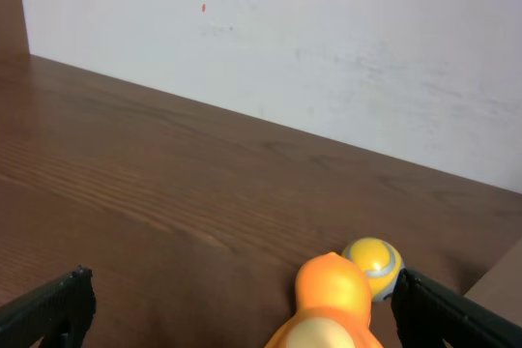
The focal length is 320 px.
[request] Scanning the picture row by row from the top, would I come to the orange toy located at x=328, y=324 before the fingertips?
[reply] no
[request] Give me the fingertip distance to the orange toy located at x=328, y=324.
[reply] 13.7 centimeters
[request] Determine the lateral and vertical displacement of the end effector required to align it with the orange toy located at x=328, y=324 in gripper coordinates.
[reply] right by 5.8 centimeters / down by 10.4 centimeters
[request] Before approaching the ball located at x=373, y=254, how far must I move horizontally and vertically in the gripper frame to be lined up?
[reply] right by 12.1 centimeters / down by 11.6 centimeters
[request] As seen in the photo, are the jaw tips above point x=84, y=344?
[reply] yes
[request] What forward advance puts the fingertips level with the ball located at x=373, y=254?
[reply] 15.1 centimeters
